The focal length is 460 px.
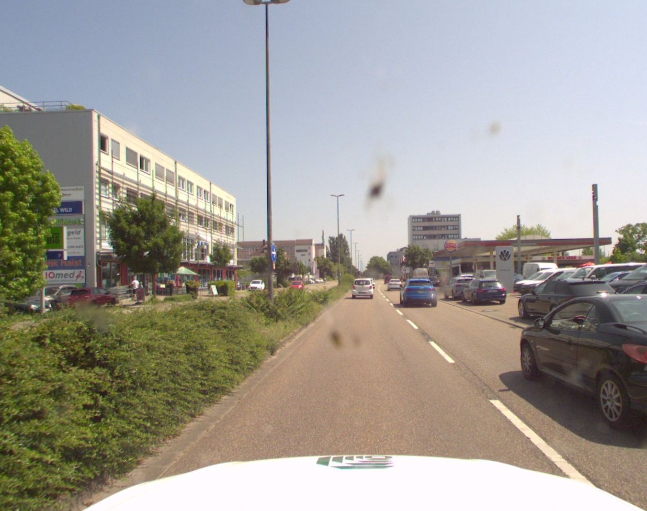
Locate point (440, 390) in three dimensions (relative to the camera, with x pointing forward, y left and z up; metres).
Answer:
(6.40, -1.69, -1.89)

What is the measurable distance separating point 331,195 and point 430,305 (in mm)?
25449

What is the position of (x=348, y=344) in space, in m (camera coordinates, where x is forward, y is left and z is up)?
(11.12, -0.64, -2.15)

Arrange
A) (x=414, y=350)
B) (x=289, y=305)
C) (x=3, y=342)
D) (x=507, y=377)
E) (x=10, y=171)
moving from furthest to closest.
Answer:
(x=10, y=171) → (x=289, y=305) → (x=414, y=350) → (x=507, y=377) → (x=3, y=342)

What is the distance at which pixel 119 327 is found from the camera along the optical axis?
3.82m

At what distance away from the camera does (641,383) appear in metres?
4.20

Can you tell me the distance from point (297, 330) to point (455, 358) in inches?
209

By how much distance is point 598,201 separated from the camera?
3124 centimetres

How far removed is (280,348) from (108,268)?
31526 mm

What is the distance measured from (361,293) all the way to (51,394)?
31595 mm

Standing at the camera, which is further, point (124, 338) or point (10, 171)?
point (10, 171)

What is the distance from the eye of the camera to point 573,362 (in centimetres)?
547

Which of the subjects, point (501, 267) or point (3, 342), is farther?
point (501, 267)

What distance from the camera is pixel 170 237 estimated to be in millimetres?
31405

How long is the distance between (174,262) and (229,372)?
28.2 meters

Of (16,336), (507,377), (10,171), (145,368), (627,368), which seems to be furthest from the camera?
(10,171)

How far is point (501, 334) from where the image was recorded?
12892 mm

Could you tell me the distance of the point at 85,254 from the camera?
35.5 meters

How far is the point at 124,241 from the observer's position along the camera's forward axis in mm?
30988

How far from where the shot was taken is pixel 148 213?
31.5 meters

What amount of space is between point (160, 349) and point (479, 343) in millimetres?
8508

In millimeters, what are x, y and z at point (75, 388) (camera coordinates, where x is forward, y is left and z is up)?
(3122, 1618, -871)

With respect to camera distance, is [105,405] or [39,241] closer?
[105,405]
